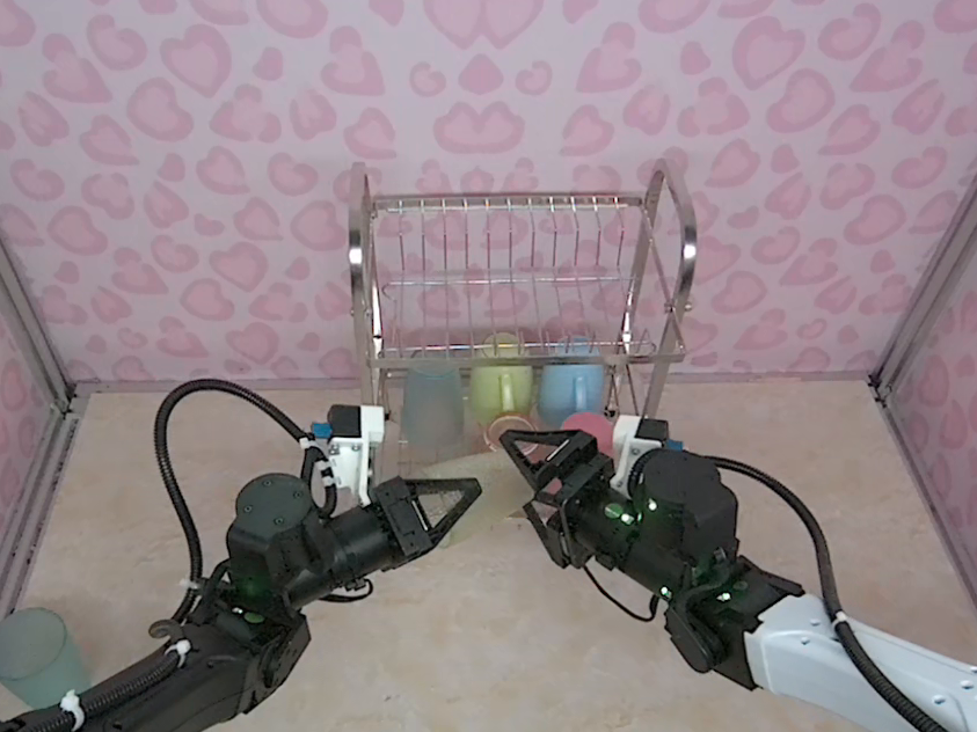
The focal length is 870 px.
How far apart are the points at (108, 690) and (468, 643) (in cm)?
51.1
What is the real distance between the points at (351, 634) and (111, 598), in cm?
28.9
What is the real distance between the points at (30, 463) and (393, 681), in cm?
62.1
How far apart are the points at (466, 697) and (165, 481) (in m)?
0.425
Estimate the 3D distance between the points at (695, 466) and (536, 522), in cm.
20.4
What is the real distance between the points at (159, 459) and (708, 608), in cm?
44.0
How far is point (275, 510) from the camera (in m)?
0.637
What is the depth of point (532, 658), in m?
0.961
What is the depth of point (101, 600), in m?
1.012
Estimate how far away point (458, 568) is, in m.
1.035
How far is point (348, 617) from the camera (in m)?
1.004
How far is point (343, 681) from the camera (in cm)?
94.7
